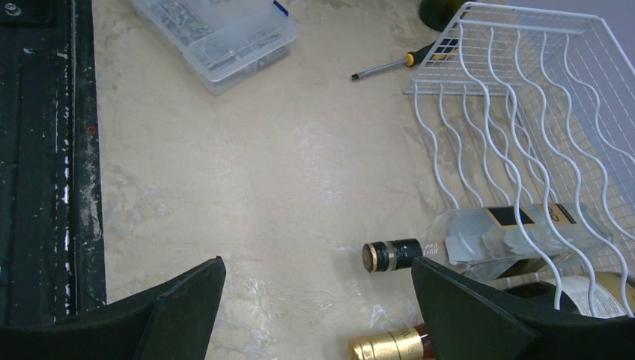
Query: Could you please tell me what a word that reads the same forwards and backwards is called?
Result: A word that reads the same in both directions is called a palindrome.
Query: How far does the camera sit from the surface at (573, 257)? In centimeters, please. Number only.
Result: 35.2
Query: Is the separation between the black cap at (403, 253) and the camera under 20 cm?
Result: no
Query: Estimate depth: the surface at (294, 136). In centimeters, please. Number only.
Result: 39.8
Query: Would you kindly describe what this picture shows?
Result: A pale, worn surface holds a white wire rack with bottles lying in and around it, along with a hand tool and a clear plastic case, while two dark gripper fingers reach in from the bottom edge.
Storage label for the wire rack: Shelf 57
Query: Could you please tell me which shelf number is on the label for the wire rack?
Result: The label says the wire rack goes on shelf 57.
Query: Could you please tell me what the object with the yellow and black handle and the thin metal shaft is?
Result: A screwdriver.
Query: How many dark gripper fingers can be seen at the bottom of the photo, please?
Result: Two.
